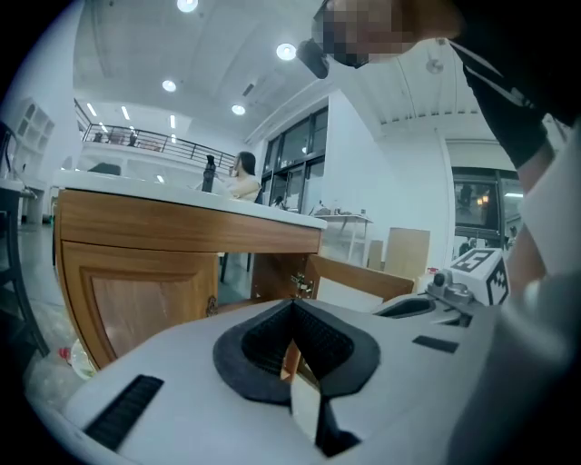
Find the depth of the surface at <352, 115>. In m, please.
2.344 m
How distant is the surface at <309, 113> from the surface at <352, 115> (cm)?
191.1 cm
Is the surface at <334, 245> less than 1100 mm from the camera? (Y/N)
N
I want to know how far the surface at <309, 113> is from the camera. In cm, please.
357.0 cm
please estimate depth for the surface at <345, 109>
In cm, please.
246.1 cm
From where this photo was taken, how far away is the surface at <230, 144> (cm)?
506.5 cm
